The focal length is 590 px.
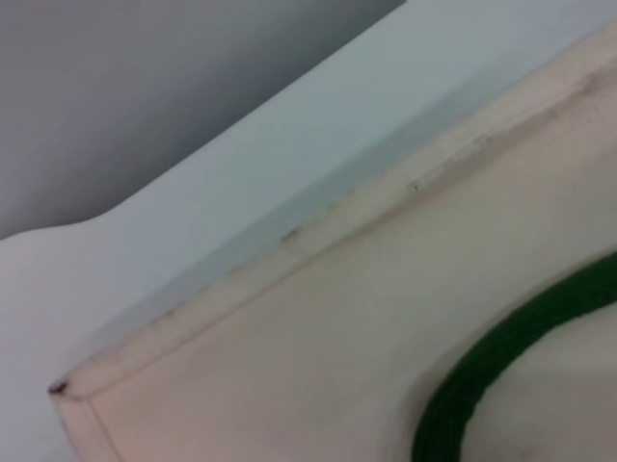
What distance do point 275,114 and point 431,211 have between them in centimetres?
11.3

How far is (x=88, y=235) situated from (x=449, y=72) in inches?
7.26

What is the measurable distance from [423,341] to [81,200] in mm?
201

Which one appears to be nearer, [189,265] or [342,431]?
[342,431]

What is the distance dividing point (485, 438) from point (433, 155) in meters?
0.096

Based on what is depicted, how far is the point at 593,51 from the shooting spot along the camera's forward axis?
190 mm

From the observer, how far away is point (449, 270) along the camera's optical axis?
204mm

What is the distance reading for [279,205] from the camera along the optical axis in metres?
0.262

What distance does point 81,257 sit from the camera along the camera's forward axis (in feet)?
0.891

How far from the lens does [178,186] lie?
27.7 centimetres

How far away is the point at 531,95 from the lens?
0.189m

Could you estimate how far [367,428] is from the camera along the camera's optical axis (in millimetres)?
203

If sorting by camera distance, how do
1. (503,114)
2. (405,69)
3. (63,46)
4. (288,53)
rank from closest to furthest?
(503,114) < (63,46) < (405,69) < (288,53)

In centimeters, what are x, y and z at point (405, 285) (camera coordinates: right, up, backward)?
(3.6, -1.8, -20.3)

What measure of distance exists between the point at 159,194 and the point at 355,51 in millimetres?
119

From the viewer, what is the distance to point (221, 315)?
0.189 meters

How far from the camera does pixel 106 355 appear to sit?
0.616 feet

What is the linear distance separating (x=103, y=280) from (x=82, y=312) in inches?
0.64

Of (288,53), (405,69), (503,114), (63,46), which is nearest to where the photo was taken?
(503,114)

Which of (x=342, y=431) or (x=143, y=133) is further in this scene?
(x=143, y=133)

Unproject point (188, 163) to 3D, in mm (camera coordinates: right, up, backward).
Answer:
(-54, 34, -282)

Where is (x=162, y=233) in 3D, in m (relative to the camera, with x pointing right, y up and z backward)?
(-0.064, 0.000, -0.268)

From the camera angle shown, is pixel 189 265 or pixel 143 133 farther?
pixel 143 133
